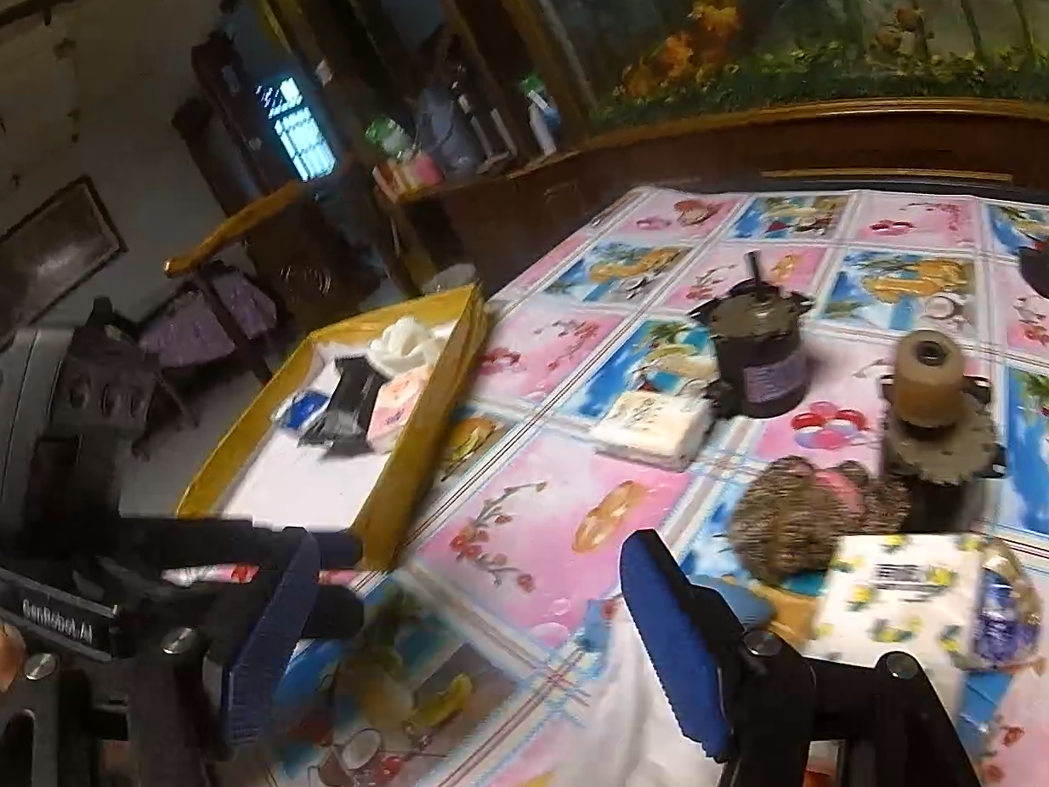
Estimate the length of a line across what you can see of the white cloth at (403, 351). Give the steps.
Real size ≈ 6.4 cm
Edge pixels: (379, 374), (430, 328)
Size in the image = √((430 - 379)² + (374 - 328)²) = 69 px
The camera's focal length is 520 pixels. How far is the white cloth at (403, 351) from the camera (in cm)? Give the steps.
Distance from the camera = focal length · real size / size in the image = 520 · 6.4 / 69 = 48.2 cm
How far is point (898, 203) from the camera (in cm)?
38.6
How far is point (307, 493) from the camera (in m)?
0.427
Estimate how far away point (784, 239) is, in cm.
43.4
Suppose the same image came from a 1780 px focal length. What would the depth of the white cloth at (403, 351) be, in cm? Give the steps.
Distance from the camera = focal length · real size / size in the image = 1780 · 6.4 / 69 = 165.1 cm
